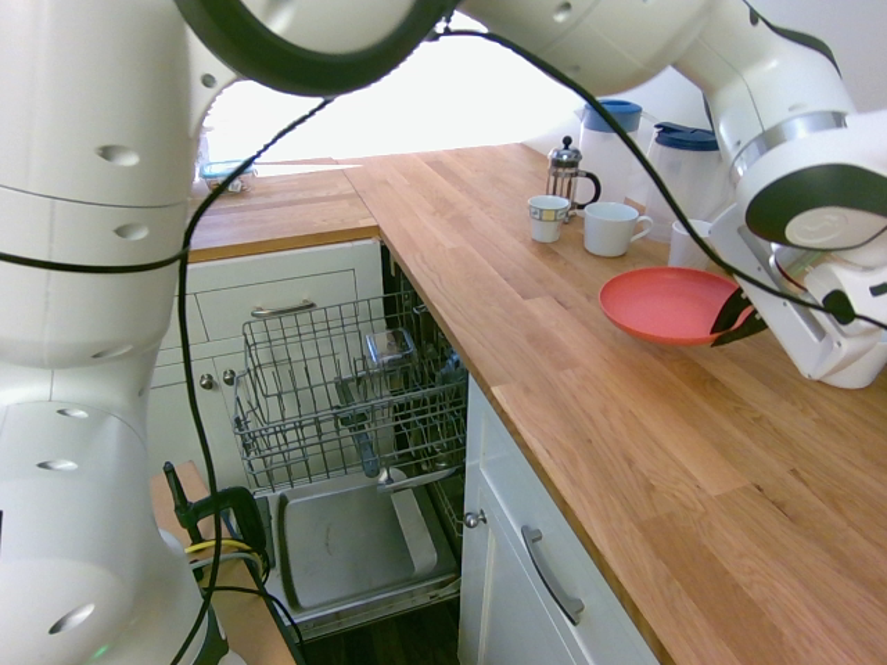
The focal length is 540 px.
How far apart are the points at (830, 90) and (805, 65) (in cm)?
3.0
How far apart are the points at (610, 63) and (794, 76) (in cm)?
22.2
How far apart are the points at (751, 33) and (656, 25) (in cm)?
19.3
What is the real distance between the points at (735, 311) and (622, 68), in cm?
41.3
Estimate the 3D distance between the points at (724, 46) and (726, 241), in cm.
24.2
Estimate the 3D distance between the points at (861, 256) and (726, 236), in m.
0.154
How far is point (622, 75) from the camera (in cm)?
30.3
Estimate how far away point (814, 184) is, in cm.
37.9
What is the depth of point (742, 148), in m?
0.424
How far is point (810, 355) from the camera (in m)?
0.525
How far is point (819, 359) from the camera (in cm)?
51.5
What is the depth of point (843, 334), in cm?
48.1
